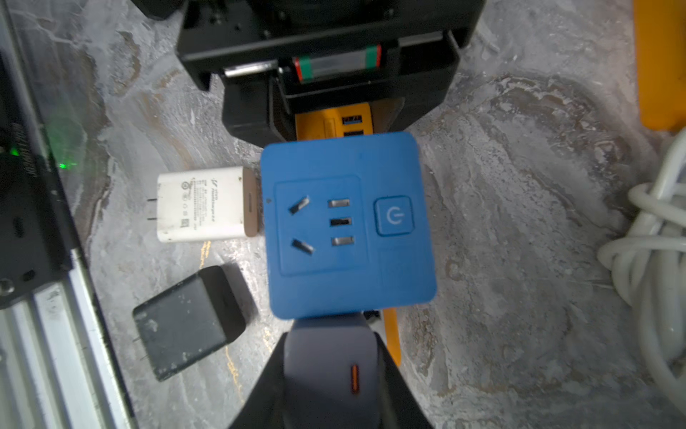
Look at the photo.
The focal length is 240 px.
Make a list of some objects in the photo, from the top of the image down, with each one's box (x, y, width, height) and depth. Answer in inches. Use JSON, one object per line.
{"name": "white charger", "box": [156, 167, 102, 75], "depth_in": 6.1}
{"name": "black charger", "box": [133, 266, 113, 115], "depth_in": 5.8}

